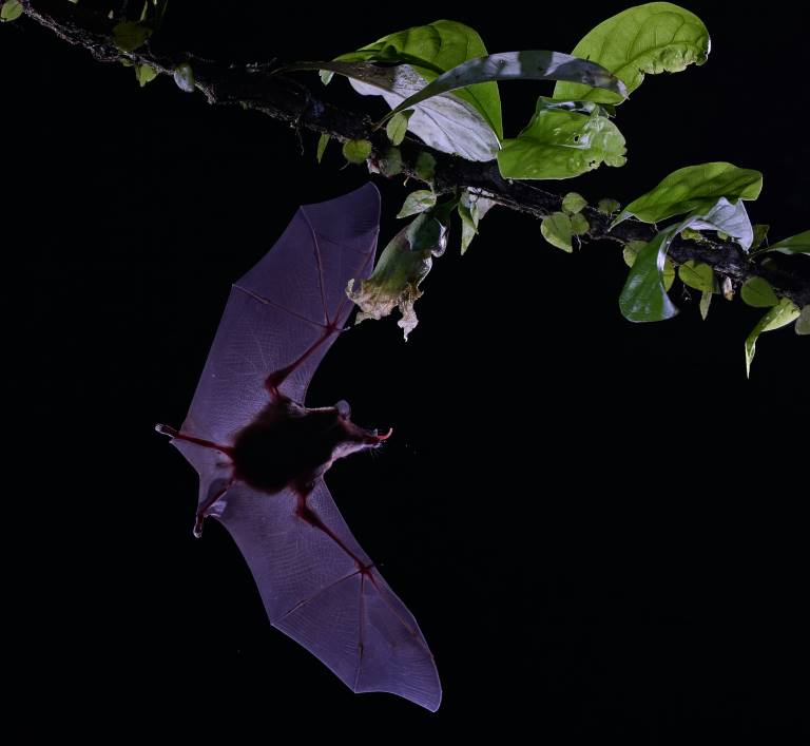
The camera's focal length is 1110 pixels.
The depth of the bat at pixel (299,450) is 0.523 meters.
